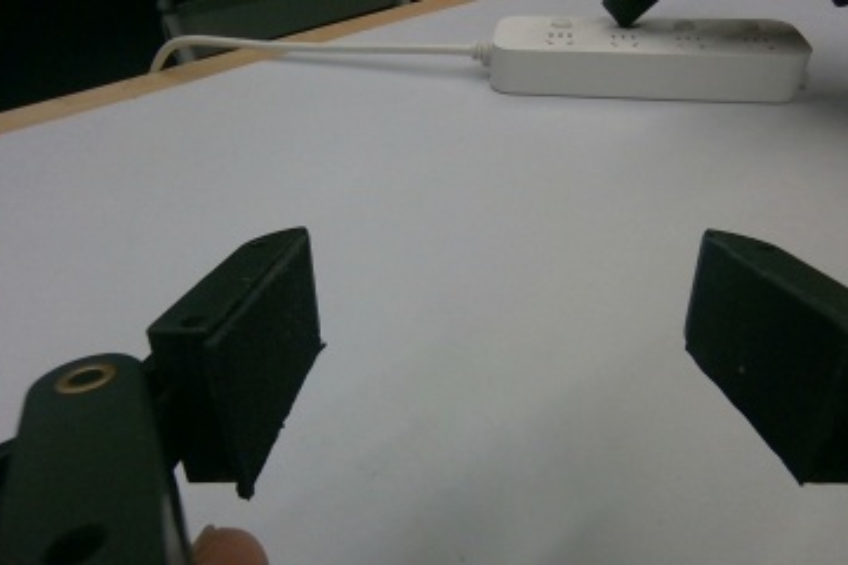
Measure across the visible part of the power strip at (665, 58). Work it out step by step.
Actual size ≈ 19.7 cm
Edge pixels: (491, 56), (806, 61)
Apparent size = √((806 - 491)² + (61 - 56)²) = 315 px
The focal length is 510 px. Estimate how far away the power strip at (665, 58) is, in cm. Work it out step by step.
Depth = focal length × actual size / apparent size = 510 × 19.7 / 315 = 31.9 cm
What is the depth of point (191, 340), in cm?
6.9
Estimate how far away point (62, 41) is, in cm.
149.2
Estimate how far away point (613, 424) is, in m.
0.177
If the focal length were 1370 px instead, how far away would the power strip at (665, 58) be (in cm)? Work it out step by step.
Depth = focal length × actual size / apparent size = 1370 × 19.7 / 315 = 85.7 cm
